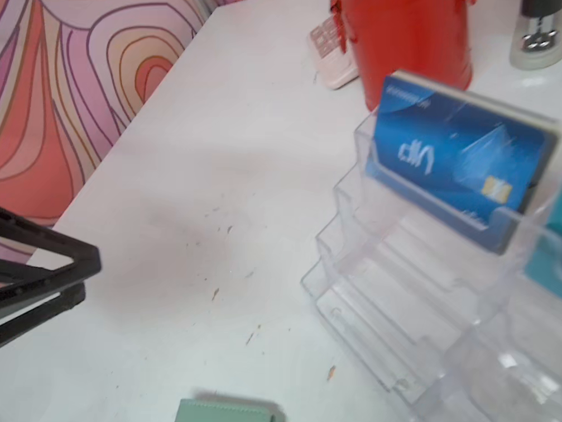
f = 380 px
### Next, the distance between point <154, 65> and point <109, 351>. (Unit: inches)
19.6 in.

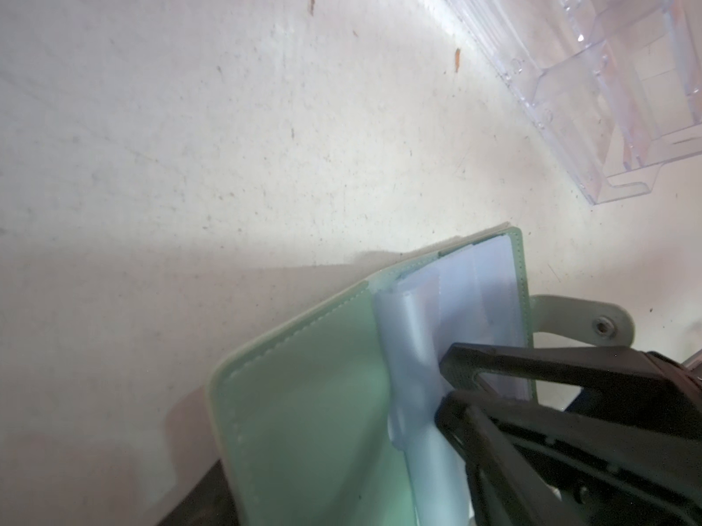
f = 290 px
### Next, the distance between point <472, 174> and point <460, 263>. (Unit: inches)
1.6 in.

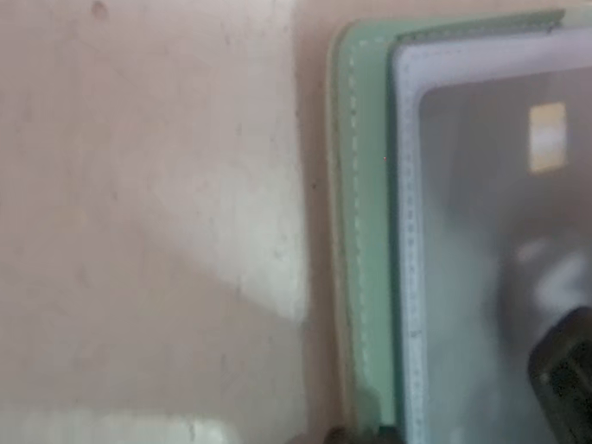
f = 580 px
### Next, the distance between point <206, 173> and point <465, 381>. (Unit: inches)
2.5 in.

